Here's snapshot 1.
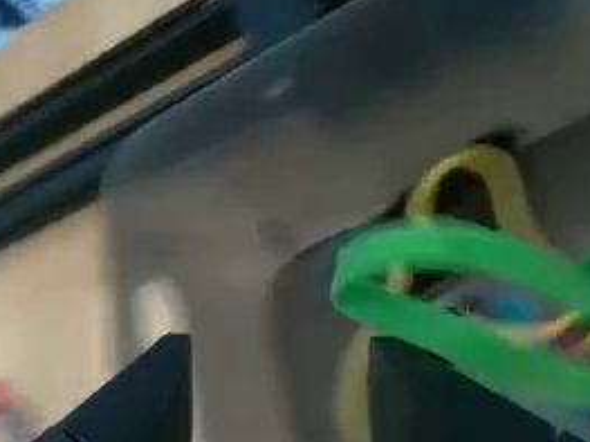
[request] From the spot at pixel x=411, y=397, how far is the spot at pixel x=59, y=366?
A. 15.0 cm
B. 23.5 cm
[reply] B
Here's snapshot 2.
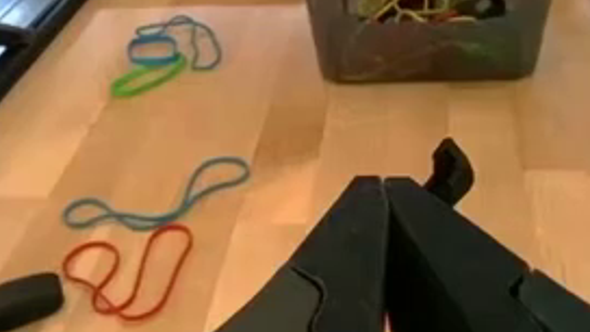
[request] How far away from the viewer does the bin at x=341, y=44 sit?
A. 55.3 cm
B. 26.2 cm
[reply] A
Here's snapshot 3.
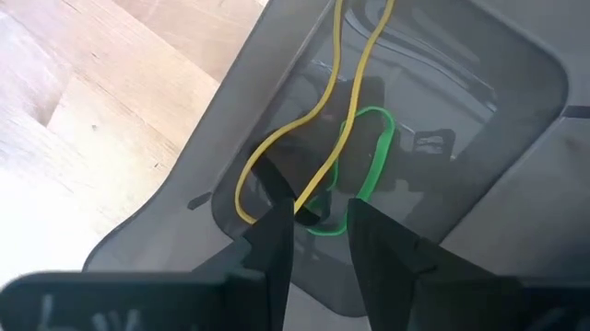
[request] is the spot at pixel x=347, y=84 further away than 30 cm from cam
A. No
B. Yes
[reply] A
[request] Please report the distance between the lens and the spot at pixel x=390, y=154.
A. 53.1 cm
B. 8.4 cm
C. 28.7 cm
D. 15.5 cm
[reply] D
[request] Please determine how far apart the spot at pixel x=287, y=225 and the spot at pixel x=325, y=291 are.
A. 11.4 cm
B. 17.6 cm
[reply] A
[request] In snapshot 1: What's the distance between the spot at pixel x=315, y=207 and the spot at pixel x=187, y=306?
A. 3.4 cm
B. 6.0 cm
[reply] B
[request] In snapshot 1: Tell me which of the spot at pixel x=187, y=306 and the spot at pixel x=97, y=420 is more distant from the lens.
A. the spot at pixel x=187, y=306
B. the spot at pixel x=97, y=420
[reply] A
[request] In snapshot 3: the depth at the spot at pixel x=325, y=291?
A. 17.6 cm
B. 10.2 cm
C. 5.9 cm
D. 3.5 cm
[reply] A
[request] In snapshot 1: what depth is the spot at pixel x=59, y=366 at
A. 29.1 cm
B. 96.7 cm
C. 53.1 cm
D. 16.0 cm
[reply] A
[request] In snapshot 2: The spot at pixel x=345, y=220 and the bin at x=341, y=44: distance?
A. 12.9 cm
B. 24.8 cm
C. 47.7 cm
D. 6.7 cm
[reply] C
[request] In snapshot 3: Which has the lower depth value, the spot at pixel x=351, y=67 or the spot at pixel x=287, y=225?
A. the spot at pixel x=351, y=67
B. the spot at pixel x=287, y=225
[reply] B
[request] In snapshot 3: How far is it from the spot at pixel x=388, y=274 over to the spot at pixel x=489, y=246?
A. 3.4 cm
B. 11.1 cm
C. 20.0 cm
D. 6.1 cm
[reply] B
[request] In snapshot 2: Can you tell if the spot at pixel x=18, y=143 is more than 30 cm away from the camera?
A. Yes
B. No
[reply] A
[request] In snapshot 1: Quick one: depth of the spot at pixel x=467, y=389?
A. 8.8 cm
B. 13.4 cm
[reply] A
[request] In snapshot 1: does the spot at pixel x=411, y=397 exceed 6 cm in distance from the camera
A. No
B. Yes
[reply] B
